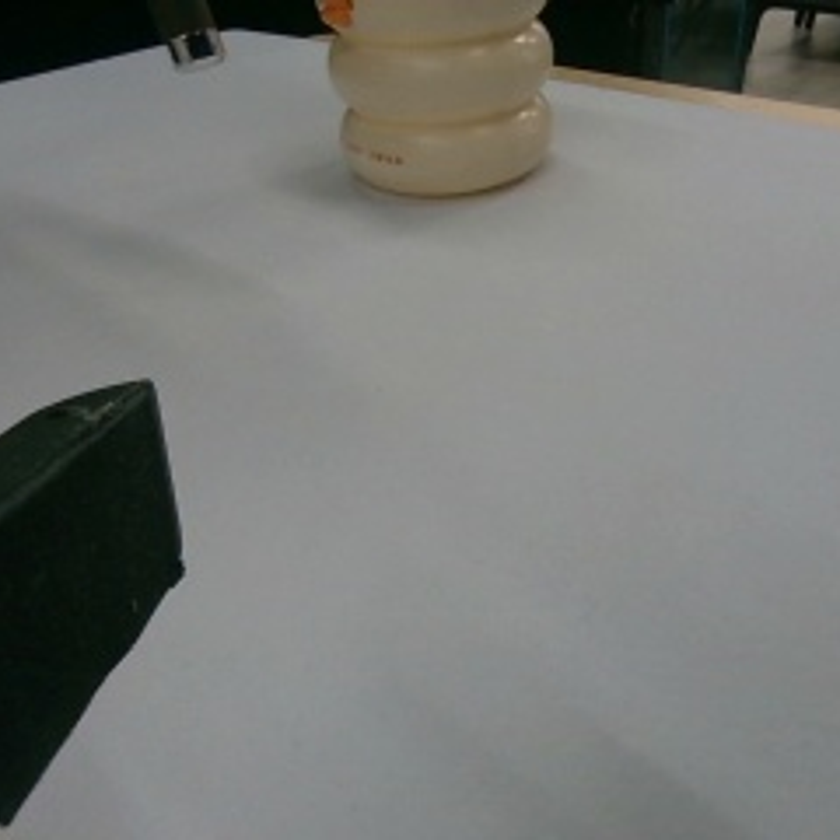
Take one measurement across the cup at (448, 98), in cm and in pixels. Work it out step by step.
Physical size ≈ 8.9 cm
Endpoints: (344, 98), (544, 98)
Size in pixels = 544 − 344 = 200 px
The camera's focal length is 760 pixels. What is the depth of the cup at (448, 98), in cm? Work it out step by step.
Depth = focal length × physical size / size in pixels = 760 × 8.9 / 200 = 33.8 cm
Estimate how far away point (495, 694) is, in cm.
15.0
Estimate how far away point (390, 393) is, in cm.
23.2
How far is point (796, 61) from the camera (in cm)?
315.9
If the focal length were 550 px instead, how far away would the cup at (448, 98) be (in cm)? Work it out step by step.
Depth = focal length × physical size / size in pixels = 550 × 8.9 / 200 = 24.5 cm
